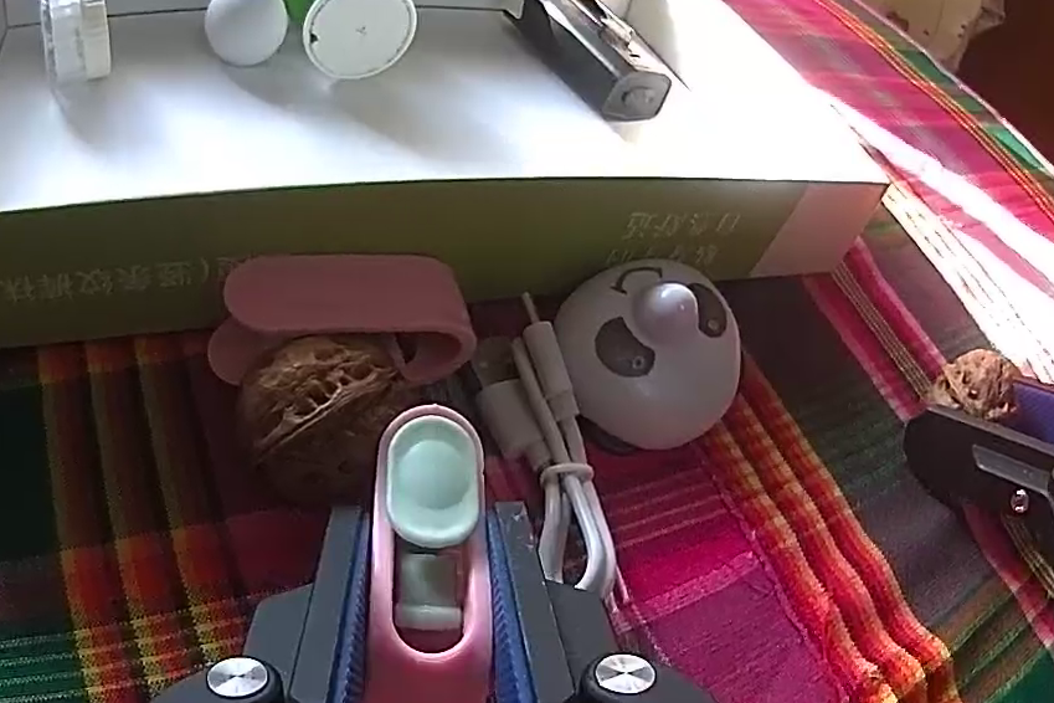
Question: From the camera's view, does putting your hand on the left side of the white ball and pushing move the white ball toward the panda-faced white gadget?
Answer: yes

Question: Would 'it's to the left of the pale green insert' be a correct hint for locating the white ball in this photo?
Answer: yes

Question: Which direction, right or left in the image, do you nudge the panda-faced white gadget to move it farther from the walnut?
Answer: right

